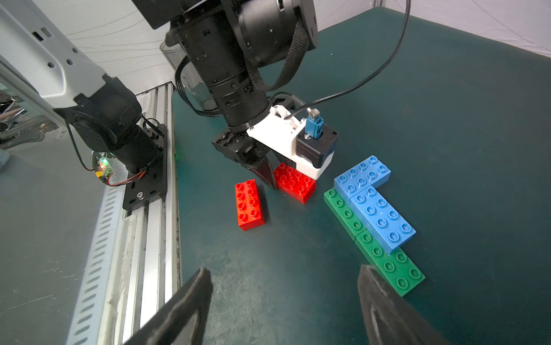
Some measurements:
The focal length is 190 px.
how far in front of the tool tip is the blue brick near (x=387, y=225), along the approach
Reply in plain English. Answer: In the pointing direction, the distance still to close between the jaws and the blue brick near (x=387, y=225) is 10.4 cm.
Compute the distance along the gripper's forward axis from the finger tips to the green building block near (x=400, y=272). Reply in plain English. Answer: Along where the gripper points, the separation between its tips and the green building block near (x=400, y=272) is 7.7 cm.
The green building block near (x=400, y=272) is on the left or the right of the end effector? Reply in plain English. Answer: Relative to the gripper, the green building block near (x=400, y=272) is on the right.
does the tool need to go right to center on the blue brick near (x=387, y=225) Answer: Yes.
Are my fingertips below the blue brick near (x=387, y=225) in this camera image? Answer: Yes.
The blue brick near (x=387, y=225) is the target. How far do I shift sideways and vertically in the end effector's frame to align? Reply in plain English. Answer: To line the gripper up with the blue brick near (x=387, y=225) in its own frame, it should move 12.0 cm right and 5.7 cm down.
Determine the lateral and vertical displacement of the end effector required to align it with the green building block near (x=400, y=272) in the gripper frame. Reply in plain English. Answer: The alignment correction needed for the green building block near (x=400, y=272) in the gripper's own frame is 13.0 cm right and 9.3 cm down.
